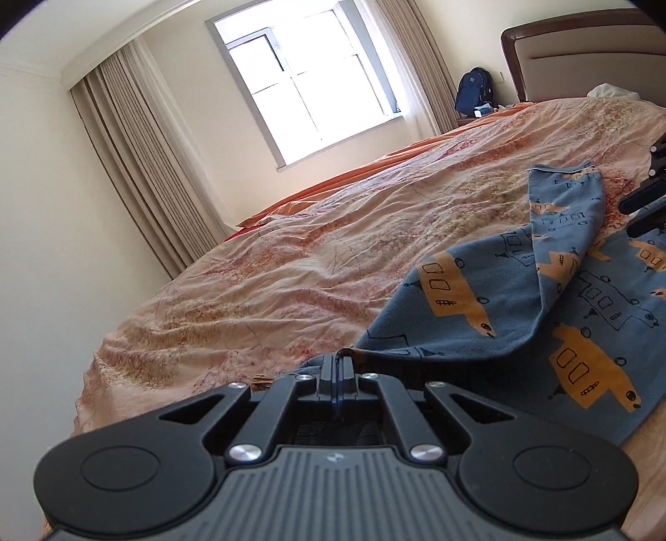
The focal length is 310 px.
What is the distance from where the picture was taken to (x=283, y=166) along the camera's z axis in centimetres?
251.0

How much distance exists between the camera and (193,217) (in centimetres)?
233.5

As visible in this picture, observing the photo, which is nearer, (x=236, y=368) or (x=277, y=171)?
(x=236, y=368)

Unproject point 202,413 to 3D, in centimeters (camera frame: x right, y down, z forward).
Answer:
(-3.8, 3.6, 7.7)

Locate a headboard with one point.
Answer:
(583, 63)

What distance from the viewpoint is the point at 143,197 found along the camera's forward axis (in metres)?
2.161

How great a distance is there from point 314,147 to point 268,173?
49.1cm

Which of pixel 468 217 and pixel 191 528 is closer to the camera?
pixel 191 528

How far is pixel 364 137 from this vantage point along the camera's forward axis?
2586mm

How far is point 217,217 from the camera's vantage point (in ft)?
7.807

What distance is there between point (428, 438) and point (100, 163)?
9.665 feet

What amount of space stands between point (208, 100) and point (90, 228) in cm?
143.9

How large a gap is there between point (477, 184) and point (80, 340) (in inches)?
67.93

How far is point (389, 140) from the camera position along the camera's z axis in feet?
8.654

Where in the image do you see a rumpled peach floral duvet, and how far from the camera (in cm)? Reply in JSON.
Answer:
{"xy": [312, 258], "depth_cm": 52.5}

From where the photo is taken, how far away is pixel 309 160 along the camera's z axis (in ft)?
8.359

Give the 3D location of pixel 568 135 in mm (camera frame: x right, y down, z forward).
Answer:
(532, -353, 494)

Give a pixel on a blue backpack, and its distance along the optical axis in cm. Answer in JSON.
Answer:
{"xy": [475, 92], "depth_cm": 194.1}

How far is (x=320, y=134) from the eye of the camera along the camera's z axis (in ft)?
10.017

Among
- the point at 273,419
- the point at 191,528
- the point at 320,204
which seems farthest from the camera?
the point at 320,204
